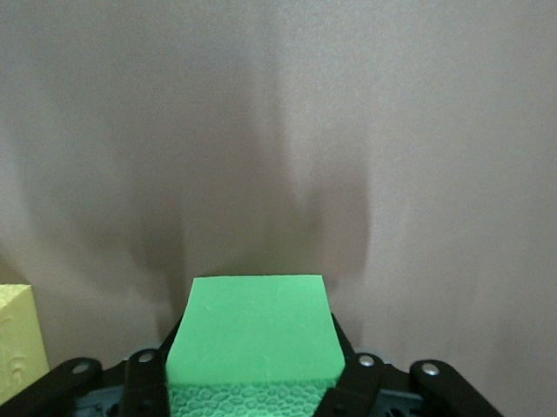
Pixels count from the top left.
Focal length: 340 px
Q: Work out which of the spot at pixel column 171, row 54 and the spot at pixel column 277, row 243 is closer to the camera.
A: The spot at pixel column 171, row 54.
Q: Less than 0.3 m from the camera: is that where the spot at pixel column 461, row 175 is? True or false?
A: True.
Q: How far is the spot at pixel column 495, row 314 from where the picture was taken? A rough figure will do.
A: 0.17 m.
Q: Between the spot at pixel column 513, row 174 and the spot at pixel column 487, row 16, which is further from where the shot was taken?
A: The spot at pixel column 513, row 174.
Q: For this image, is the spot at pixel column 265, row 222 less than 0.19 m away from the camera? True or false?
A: True.
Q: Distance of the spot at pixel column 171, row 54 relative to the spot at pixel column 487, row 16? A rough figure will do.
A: 0.12 m.
